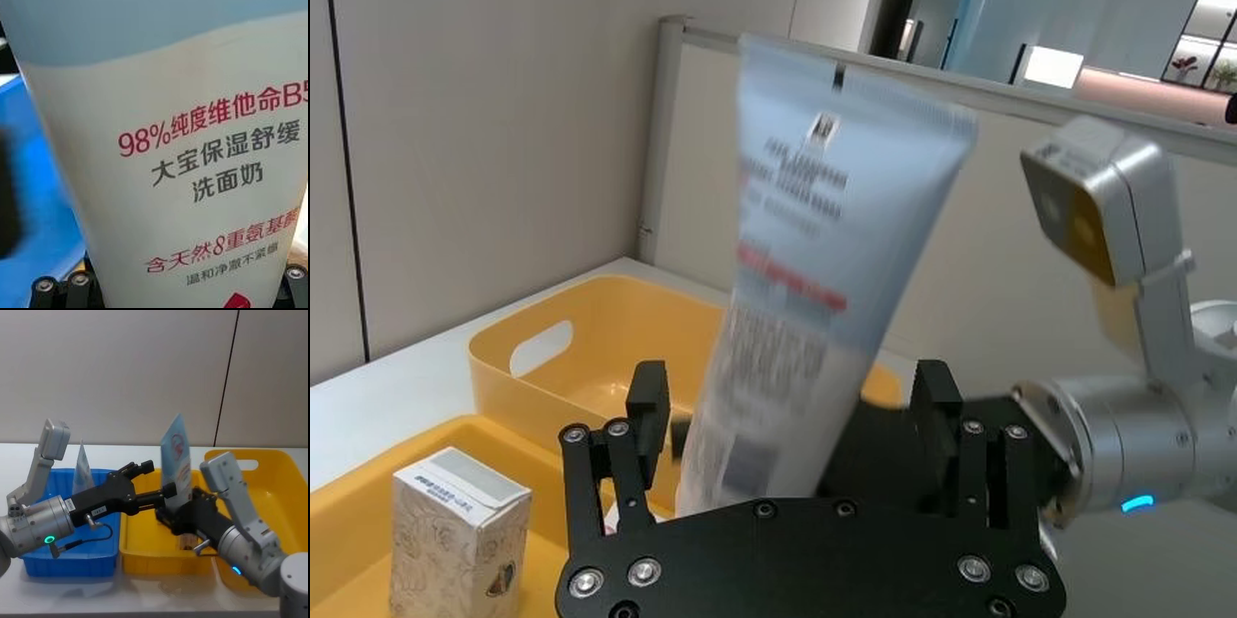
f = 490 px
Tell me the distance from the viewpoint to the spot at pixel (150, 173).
Close to 9.4 centimeters.

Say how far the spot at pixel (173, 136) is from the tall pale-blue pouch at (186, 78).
About 1.2 centimeters.

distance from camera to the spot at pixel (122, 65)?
The spot at pixel (122, 65) sits about 8.1 centimeters away.

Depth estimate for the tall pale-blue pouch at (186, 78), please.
Its depth is about 8.3 centimeters.

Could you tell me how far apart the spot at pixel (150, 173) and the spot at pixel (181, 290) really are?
About 3.5 centimeters, straight-line.

